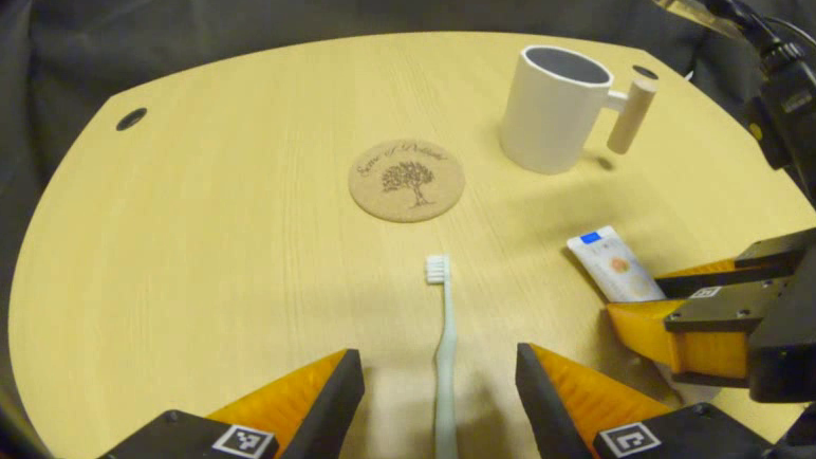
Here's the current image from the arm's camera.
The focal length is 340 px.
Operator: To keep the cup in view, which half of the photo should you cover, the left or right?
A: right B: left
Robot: B: left
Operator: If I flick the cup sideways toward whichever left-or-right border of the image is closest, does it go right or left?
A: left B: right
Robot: B: right
